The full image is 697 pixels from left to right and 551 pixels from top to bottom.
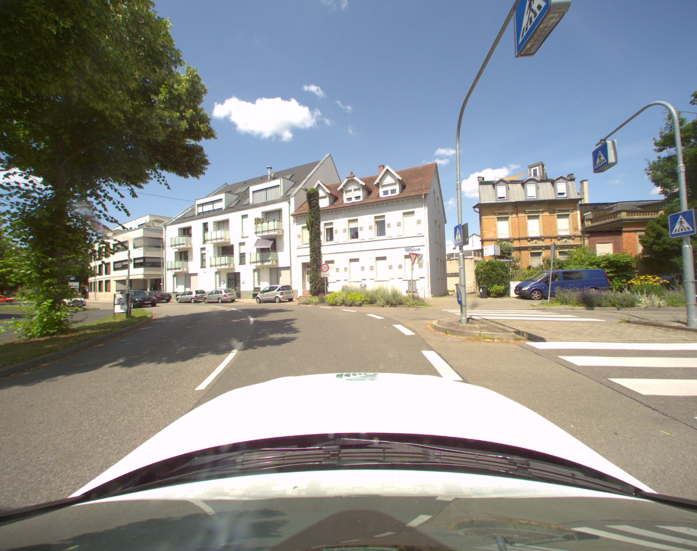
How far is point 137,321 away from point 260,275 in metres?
17.3

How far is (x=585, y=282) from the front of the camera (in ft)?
53.6

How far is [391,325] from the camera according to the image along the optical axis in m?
8.20

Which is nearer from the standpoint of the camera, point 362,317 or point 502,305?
point 362,317

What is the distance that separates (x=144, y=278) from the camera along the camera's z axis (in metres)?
38.6

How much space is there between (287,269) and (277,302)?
554 cm

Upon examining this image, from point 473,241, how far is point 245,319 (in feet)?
239

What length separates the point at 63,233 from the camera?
8.25 meters

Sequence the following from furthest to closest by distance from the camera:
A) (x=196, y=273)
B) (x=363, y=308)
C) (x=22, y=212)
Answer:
(x=196, y=273), (x=363, y=308), (x=22, y=212)

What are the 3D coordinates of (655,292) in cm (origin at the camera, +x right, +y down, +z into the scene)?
(1312, 77, 1132)

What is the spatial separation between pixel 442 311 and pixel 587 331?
532 centimetres

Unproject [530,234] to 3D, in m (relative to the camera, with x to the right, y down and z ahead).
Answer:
(15.50, -3.43, 22.86)

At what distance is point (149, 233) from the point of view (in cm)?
3947

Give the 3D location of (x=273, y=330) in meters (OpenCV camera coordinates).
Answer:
(-2.46, 1.72, 8.03)

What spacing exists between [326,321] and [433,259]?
1597 cm

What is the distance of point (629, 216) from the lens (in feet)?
73.3

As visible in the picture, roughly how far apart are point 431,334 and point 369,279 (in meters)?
16.7

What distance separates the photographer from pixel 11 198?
770 centimetres

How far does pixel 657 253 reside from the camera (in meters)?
20.5

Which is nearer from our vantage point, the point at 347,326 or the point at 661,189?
the point at 347,326

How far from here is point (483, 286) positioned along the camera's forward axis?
18968mm

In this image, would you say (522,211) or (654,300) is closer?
(654,300)

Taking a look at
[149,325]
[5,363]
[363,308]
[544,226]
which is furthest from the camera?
[544,226]
